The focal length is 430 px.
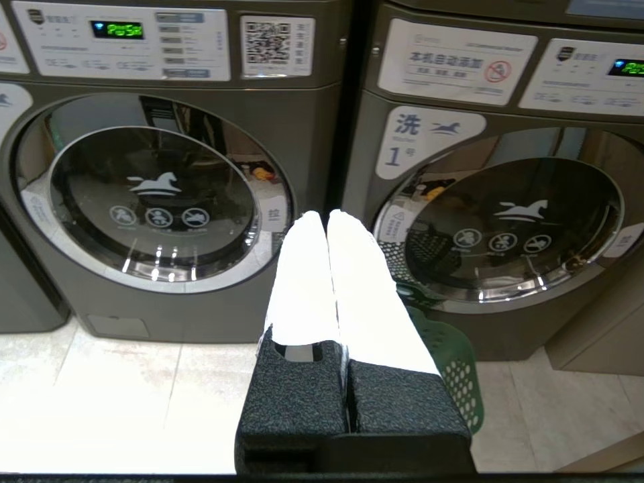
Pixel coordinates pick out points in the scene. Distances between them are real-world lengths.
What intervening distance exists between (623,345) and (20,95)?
1.537 metres

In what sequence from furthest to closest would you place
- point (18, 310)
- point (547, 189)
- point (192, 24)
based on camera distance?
point (18, 310), point (547, 189), point (192, 24)

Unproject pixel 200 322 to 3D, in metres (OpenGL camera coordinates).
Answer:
(-0.341, -0.225, -1.206)

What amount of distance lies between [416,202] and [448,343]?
0.440 metres

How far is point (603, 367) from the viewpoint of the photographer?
1.377m

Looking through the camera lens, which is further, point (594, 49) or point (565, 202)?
point (565, 202)

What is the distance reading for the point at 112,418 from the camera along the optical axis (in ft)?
3.742

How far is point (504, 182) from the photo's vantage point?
81.8cm

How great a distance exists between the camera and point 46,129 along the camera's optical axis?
0.704m

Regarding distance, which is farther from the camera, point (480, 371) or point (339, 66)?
point (480, 371)

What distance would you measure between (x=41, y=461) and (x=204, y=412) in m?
0.419

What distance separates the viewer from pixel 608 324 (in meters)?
1.210

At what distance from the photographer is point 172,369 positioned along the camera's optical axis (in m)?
1.251

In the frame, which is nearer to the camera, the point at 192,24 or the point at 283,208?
the point at 192,24

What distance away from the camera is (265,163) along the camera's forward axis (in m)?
0.794

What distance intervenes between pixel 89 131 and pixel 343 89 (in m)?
0.432

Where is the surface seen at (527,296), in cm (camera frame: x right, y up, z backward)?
(47.7, -12.8, -106.2)

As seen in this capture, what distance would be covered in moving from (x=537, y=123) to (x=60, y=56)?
714 millimetres

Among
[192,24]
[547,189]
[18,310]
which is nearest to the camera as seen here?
[192,24]

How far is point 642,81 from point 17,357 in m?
1.560

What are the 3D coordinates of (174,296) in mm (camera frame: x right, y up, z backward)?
(-374, -138, -1090)

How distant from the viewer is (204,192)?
84.9cm

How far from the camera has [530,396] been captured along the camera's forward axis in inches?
52.34
